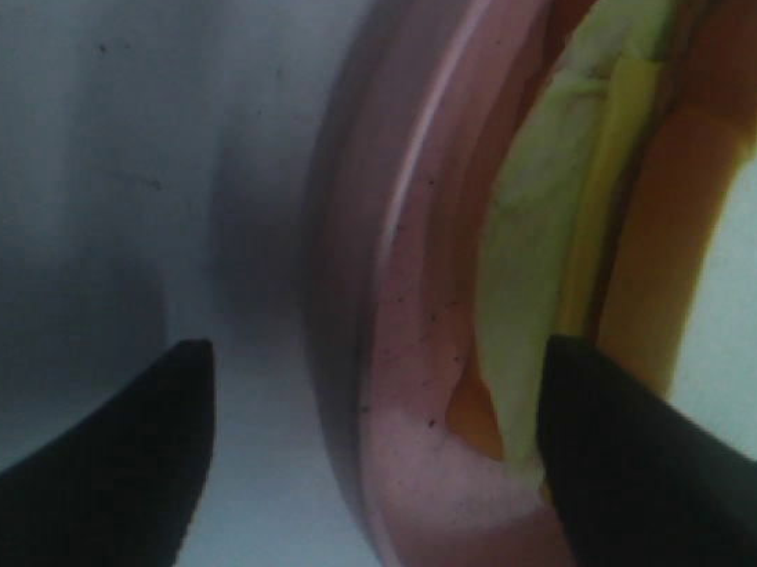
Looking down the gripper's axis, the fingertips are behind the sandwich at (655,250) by 0.033 m.
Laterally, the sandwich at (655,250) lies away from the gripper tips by 0.060 m to the right.
